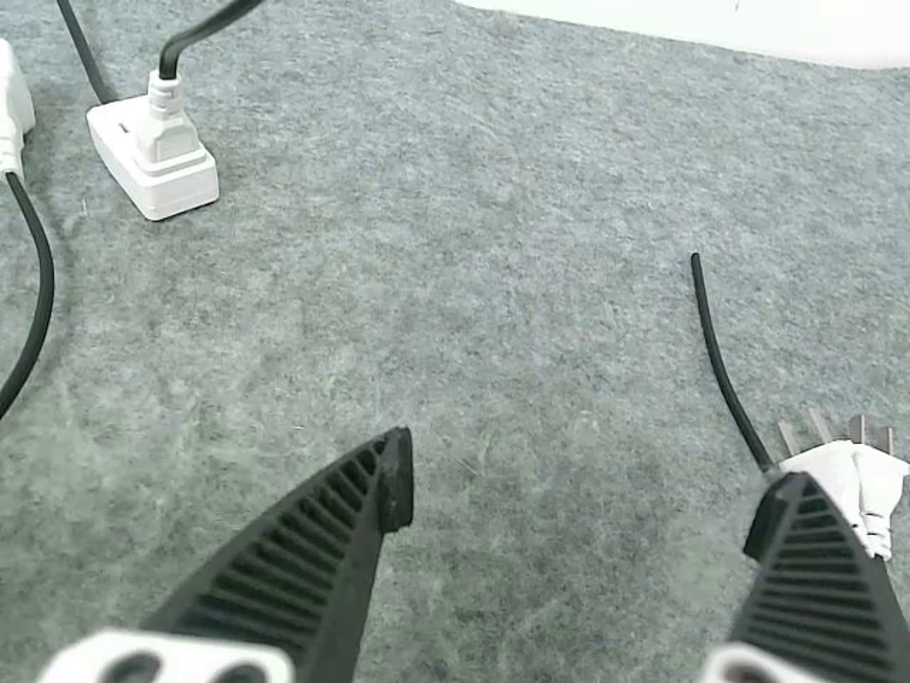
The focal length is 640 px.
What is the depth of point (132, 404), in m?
0.189
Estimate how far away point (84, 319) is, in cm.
20.3
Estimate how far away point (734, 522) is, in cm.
20.5
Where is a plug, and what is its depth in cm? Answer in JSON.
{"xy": [150, 148], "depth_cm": 21.4}
